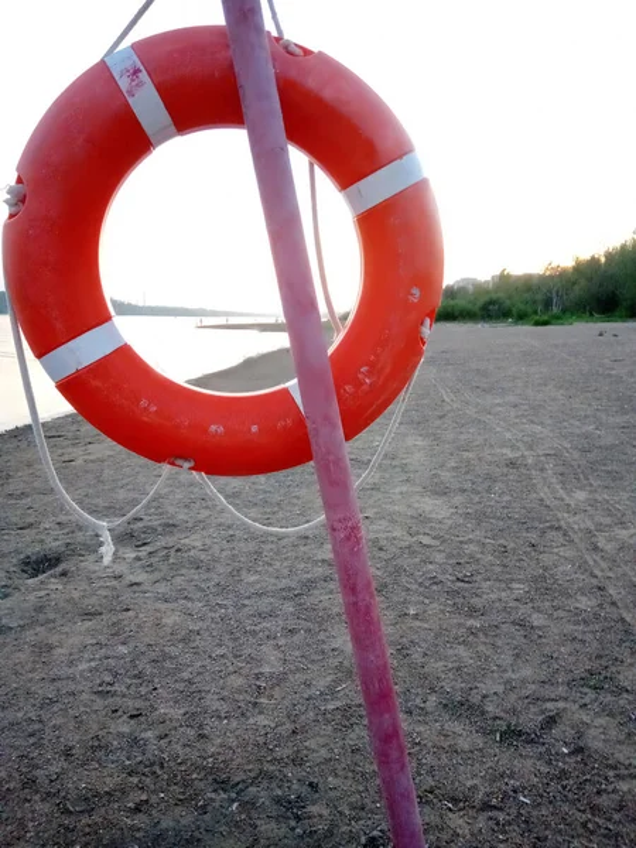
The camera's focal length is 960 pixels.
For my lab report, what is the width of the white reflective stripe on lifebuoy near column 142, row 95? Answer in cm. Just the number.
4.6

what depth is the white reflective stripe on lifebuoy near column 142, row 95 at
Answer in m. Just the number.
1.503

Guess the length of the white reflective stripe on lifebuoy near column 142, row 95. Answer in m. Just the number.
0.160

